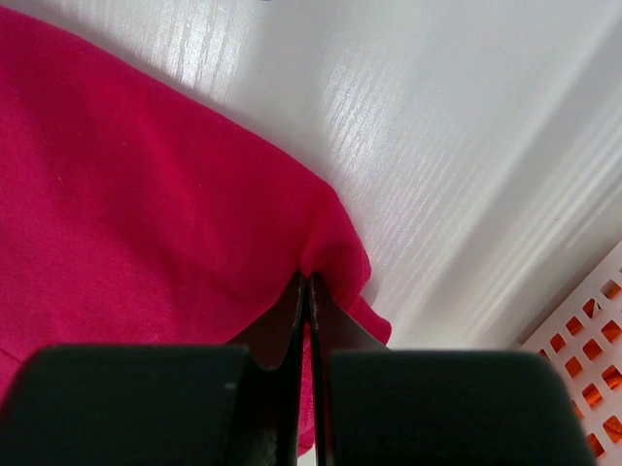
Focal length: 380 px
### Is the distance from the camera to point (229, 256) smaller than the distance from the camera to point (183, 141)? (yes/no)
No

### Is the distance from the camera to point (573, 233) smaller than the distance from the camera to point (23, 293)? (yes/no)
No

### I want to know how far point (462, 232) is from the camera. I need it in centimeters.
15.5

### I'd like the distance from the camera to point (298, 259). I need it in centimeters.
14.3

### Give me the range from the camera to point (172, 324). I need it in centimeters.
14.9

